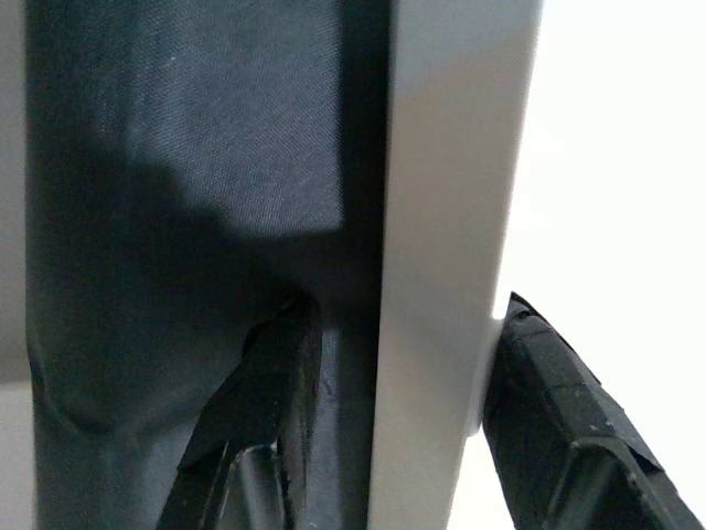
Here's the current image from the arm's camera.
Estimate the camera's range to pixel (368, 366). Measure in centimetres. 10.8 centimetres
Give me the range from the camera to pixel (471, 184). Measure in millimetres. 68 millimetres
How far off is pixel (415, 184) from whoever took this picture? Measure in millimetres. 80 millimetres
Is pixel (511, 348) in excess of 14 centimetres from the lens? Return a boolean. false
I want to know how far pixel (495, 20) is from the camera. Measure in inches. 2.4 inches
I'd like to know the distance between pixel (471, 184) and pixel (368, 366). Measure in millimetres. 56 millimetres
